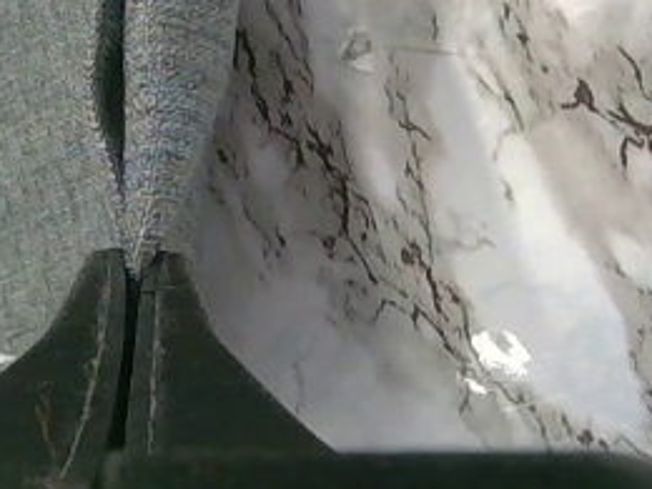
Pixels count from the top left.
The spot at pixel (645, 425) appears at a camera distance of 0.185m.
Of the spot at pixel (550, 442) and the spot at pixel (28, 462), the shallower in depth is the spot at pixel (28, 462).
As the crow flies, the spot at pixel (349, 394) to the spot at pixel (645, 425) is 0.056m.
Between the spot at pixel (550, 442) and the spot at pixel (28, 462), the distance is 0.136m.
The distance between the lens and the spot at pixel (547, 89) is 0.180m.
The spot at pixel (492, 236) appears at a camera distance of 0.189m.
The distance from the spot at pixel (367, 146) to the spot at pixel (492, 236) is 0.029m.
